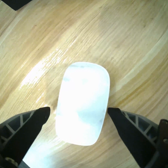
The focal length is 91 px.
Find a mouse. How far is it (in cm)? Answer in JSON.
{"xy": [83, 103], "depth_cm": 10.6}
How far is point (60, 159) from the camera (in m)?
0.133
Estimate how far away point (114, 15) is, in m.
0.110
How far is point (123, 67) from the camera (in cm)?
11.4
